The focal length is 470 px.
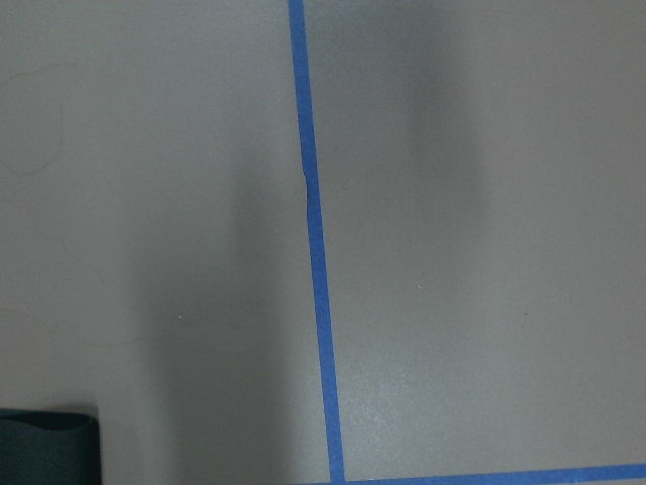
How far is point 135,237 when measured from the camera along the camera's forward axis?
0.32 m

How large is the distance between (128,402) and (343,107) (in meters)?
0.25

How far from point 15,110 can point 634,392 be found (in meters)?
0.46

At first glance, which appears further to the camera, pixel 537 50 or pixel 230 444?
pixel 230 444

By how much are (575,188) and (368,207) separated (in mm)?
135

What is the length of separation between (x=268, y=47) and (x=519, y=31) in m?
0.16

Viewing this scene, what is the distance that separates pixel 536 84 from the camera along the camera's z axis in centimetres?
30.1

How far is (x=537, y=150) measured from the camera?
0.994 ft

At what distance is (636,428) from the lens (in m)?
0.31

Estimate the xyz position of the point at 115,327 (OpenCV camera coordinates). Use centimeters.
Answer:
(-14.5, 6.1, 32.6)

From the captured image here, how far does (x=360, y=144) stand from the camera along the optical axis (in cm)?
31.0

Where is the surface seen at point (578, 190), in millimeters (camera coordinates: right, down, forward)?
(166, -33, 302)

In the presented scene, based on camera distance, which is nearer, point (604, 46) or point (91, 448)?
point (604, 46)

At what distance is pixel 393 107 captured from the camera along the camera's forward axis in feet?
1.01

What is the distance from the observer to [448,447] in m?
0.32

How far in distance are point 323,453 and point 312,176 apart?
0.19 metres

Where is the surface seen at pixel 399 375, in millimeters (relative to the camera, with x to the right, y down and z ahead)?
(51, 91, 315)

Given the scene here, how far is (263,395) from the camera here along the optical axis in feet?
1.05

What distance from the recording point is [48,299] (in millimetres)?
328

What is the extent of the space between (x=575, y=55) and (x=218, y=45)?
23.3 centimetres
